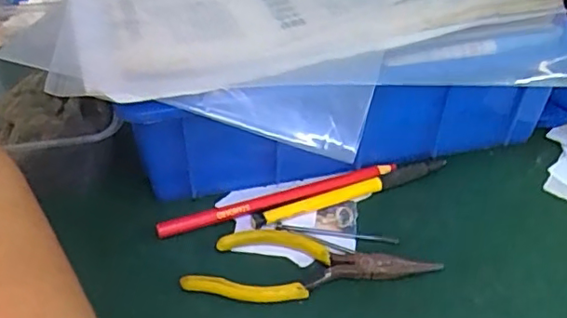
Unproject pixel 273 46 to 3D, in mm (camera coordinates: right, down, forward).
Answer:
(-6, -66, 343)

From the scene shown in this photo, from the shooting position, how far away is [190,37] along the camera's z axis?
34.3 centimetres

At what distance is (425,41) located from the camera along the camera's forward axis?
352mm

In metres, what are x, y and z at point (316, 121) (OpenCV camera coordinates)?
(0.018, -0.021, 0.320)

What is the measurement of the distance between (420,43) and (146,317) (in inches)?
8.81

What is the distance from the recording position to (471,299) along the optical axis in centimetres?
33.2

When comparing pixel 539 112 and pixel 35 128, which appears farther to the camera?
pixel 539 112

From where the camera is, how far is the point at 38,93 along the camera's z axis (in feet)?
1.29

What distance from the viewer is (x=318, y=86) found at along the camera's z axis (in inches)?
12.46

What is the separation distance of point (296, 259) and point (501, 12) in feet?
0.65

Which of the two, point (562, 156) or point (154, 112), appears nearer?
point (154, 112)

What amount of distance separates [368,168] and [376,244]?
5.7cm

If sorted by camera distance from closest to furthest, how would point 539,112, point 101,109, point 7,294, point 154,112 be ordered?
point 7,294, point 154,112, point 101,109, point 539,112

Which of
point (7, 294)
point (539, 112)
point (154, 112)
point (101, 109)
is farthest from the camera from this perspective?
point (539, 112)

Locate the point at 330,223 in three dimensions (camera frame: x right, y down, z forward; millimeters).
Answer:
(30, 41, 371)

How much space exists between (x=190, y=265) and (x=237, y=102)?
10.3 cm

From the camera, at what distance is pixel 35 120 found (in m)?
0.37

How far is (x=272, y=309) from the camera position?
32.7 cm

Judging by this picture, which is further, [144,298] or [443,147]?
[443,147]

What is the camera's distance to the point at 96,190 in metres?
0.38

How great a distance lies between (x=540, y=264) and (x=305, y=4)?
0.709 ft

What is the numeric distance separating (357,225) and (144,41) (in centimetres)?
17.1

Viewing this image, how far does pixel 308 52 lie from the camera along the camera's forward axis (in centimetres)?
33.8
